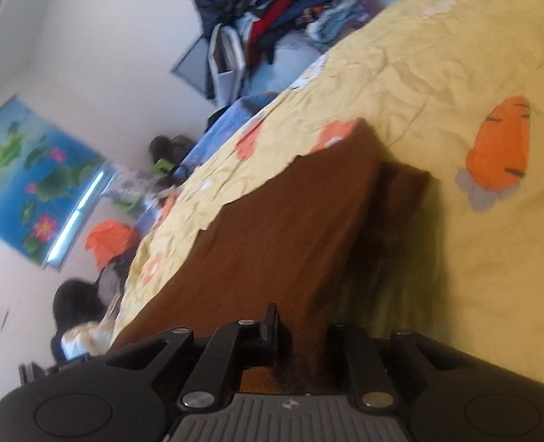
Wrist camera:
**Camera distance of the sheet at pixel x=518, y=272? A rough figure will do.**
approximately 0.11 metres

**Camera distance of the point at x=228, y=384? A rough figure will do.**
approximately 0.06 metres

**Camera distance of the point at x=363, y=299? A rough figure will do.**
approximately 0.17 metres

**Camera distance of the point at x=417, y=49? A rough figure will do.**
approximately 0.28 metres

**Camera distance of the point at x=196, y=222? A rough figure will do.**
approximately 0.58 metres

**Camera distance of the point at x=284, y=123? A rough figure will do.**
approximately 0.49 metres

